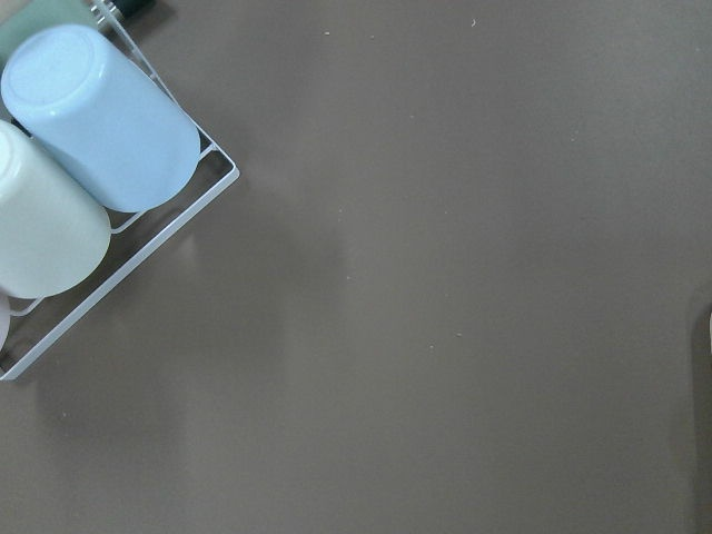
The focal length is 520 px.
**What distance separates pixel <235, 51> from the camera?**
Maybe 42 cm.

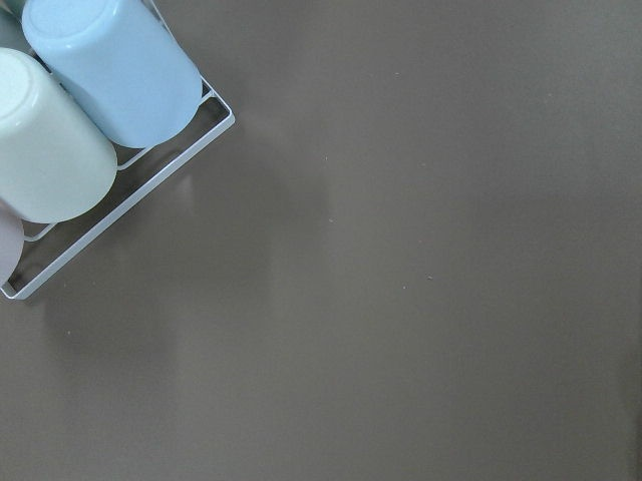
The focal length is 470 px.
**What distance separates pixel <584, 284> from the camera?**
Maybe 37 cm.

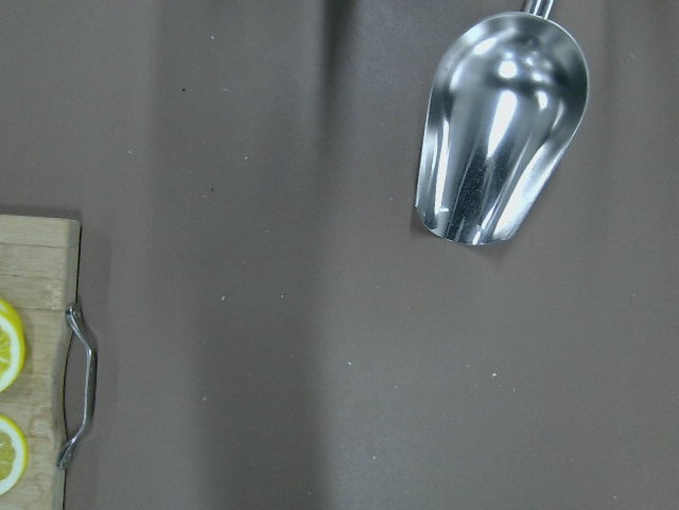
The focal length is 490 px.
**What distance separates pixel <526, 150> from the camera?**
Maybe 32 cm.

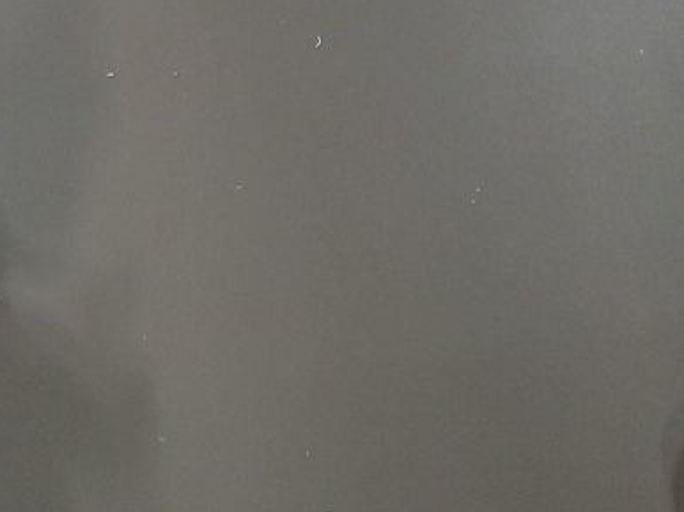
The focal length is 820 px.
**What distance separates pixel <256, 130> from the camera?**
Maybe 45 cm.

